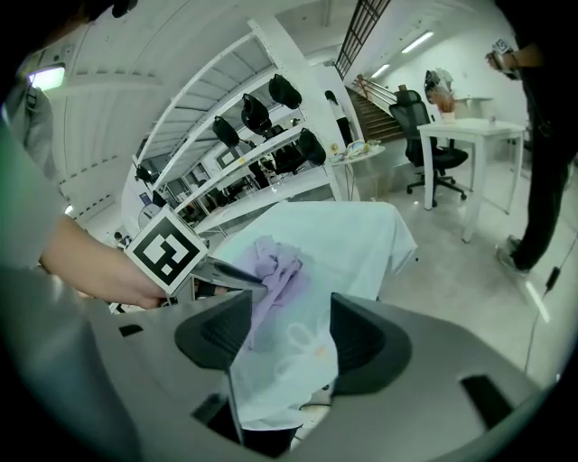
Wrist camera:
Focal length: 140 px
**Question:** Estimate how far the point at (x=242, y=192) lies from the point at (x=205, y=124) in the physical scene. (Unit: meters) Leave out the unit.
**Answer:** 2.721

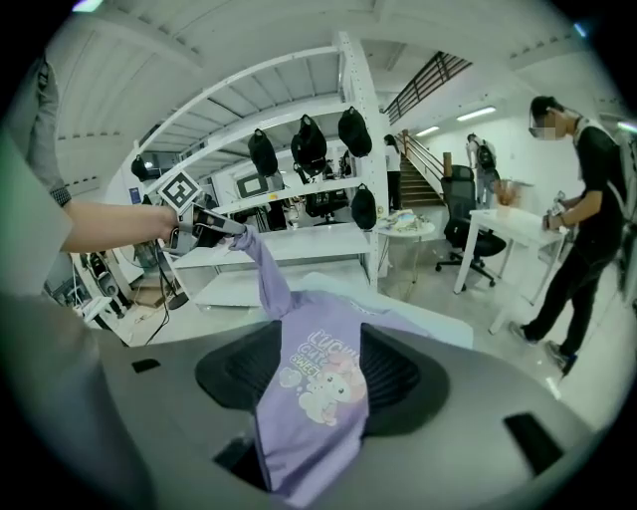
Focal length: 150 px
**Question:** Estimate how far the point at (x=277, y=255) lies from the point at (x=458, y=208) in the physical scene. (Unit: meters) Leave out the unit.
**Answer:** 1.750

